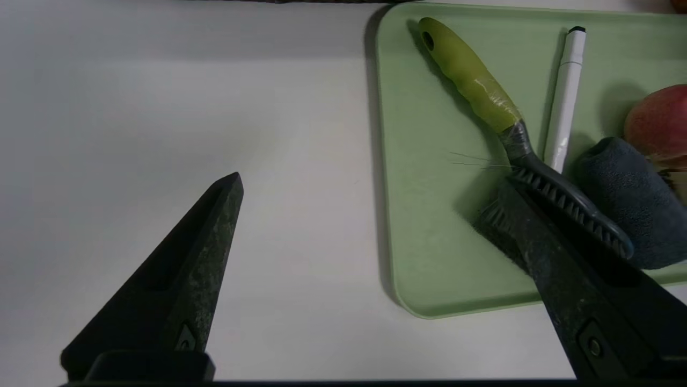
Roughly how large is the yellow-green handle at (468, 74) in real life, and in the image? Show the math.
Real span ≈ 11.6 cm
Edge pixels: (423, 18), (510, 126)
Span in the image = √((510 − 423)² + (126 − 18)²) = 139 px
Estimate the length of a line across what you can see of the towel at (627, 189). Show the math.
Real span ≈ 12.5 cm
Edge pixels: (597, 143), (676, 262)
Span in the image = √((676 − 597)² + (262 − 143)²) = 143 px
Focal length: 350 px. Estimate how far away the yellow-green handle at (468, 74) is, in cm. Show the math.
Depth = focal length × real span ÷ span in the image = 350 × 11.6 ÷ 139 = 29.2 cm
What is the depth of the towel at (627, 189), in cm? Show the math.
Depth = focal length × real span ÷ span in the image = 350 × 12.5 ÷ 143 = 30.6 cm
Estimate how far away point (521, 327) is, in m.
0.318
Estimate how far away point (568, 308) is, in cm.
8.5
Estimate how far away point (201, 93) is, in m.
0.271
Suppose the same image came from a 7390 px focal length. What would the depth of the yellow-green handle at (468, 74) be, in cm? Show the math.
Depth = focal length × real span ÷ span in the image = 7390 × 11.6 ÷ 139 = 616.7 cm
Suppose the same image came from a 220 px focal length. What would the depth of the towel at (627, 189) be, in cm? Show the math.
Depth = focal length × real span ÷ span in the image = 220 × 12.5 ÷ 143 = 19.2 cm
